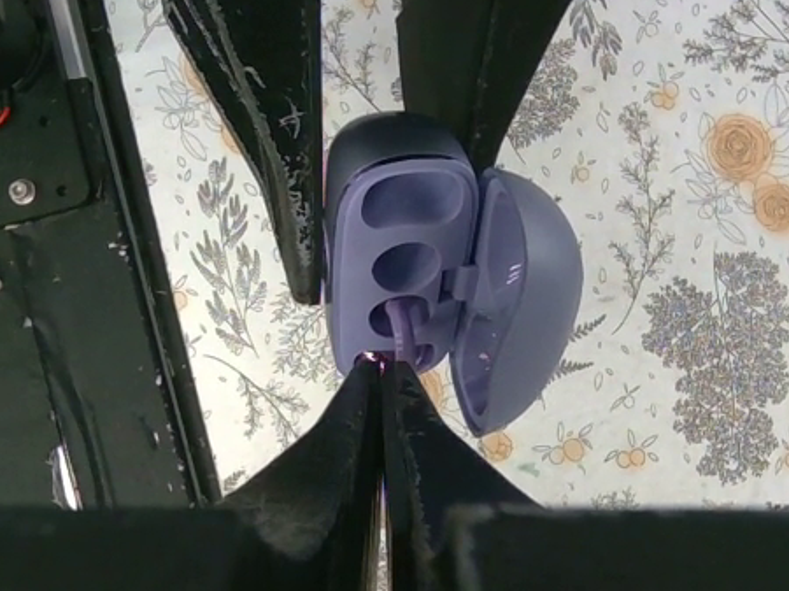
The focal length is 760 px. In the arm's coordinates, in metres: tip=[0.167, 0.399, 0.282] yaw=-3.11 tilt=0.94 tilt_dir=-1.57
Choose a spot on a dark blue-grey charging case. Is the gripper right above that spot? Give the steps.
Dark blue-grey charging case: pixel (447, 237)
Spot straight below the gripper: (371, 344)
Offset right in the picture: about 0.013 m
Offset up in the picture: about 0.026 m
Picture right, in the arm's axes = (cos(yaw), sin(yaw)) = (cos(-3.11), sin(-3.11)) = (-1.000, -0.032)
Picture up, in the arm's axes = (-sin(yaw), cos(yaw)) = (0.032, -1.000)
Move = offset right * picture right + offset up * picture up = 0.013 * (-1.000, -0.032) + 0.026 * (0.032, -1.000) = (-0.012, -0.026) m
New position = tip + move = (0.167, 0.399) + (-0.012, -0.026) = (0.155, 0.373) m
Length of the move = sqrt((-0.012)^2 + (-0.026)^2) = 0.029 m
Lined up (within 0.02 m)? 0.029 >= 0.02, so no
